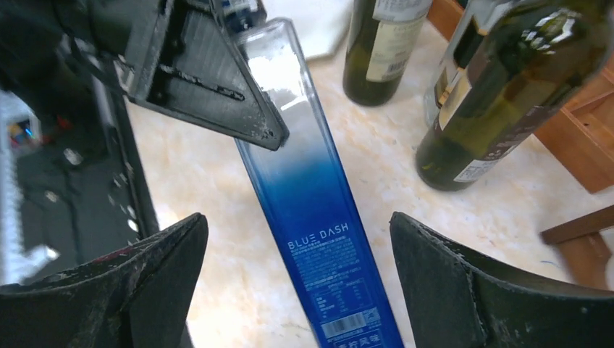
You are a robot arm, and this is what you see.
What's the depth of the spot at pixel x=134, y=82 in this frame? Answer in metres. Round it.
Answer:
0.17 metres
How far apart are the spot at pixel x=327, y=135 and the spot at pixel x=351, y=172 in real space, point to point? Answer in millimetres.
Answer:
180 millimetres
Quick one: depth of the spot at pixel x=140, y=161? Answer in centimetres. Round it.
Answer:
38 centimetres
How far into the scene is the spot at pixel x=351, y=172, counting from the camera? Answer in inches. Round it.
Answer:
15 inches
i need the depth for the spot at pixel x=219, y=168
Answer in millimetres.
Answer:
372 millimetres
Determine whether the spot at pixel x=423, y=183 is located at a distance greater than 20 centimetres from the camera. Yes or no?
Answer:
yes
